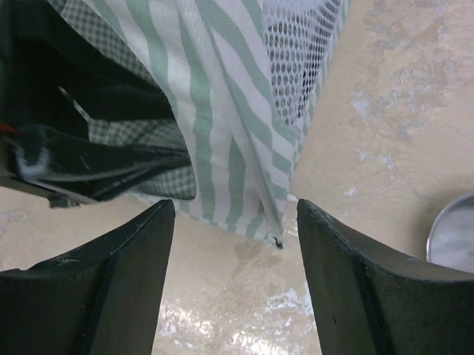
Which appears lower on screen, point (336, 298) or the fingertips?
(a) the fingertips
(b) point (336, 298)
(b)
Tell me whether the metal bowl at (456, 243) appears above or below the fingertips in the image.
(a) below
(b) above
(a)
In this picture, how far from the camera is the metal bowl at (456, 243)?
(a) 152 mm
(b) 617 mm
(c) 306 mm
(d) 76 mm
(c)
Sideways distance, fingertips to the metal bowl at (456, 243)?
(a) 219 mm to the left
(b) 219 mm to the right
(b)
